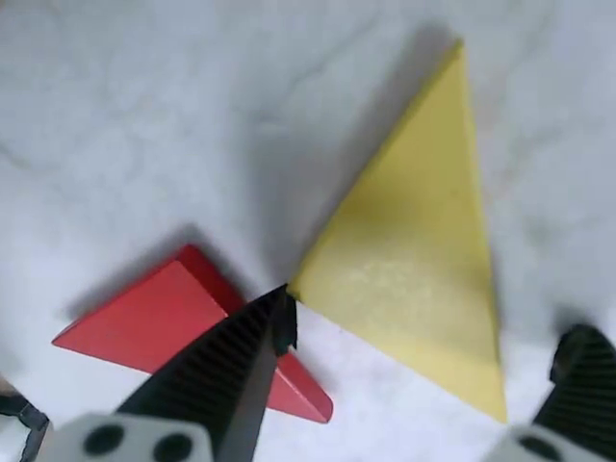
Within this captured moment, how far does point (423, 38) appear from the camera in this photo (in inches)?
3.26

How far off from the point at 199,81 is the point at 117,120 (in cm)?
2.5

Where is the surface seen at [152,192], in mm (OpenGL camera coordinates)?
(-43, 10, -114)

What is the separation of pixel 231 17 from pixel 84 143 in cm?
5.2

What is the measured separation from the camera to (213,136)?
0.102 meters

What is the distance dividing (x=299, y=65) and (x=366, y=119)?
0.018 metres

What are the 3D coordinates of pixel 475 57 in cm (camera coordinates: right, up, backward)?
(3.0, 3.3, -8.2)

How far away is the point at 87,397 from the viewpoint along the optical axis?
170 millimetres

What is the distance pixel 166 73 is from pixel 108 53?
14 mm

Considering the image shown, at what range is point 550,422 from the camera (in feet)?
0.260

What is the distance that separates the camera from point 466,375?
0.390ft

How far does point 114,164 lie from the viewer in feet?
0.368

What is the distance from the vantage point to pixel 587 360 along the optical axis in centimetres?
9.1

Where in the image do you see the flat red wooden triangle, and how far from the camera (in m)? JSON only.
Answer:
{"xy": [174, 312], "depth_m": 0.124}

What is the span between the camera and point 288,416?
14.7 centimetres

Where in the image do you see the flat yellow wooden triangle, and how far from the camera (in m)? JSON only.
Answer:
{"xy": [414, 250], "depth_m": 0.103}

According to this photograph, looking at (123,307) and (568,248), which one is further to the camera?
(123,307)

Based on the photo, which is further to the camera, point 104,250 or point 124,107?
point 104,250
